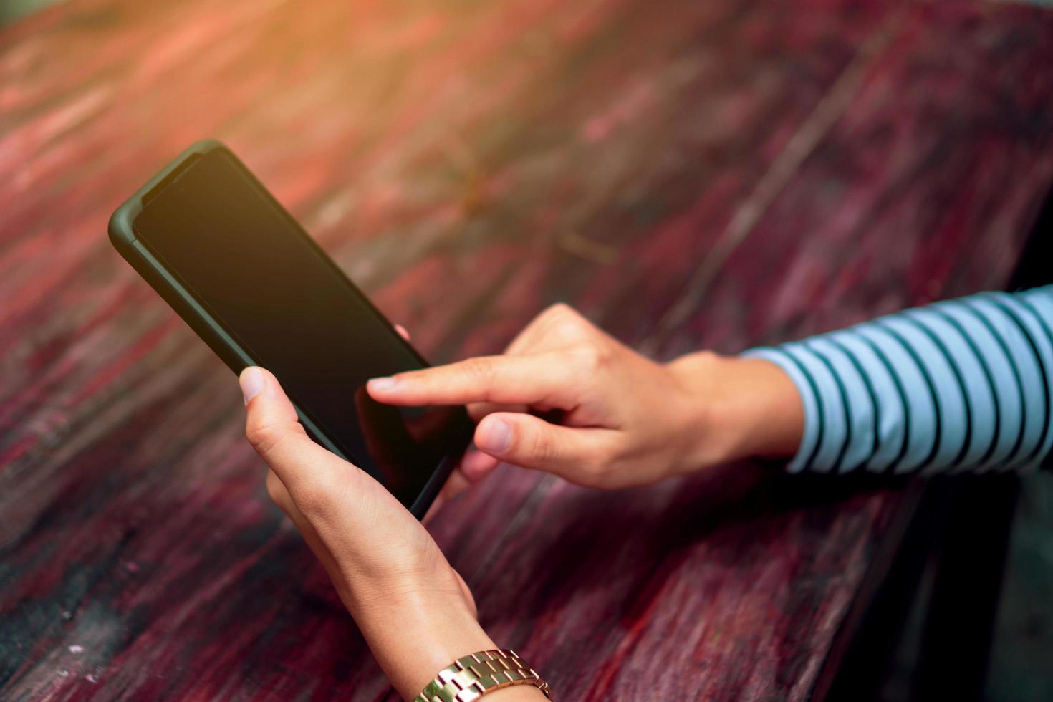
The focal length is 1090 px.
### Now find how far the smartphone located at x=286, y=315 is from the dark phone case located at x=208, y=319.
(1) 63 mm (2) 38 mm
(2)

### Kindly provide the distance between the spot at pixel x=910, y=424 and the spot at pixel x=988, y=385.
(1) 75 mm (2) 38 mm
(2)

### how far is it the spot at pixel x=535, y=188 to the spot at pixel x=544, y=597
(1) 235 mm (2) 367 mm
(1)

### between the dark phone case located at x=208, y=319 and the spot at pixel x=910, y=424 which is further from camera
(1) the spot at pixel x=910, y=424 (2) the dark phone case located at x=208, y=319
(1)

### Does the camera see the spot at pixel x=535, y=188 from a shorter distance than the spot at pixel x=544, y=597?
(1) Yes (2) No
(2)

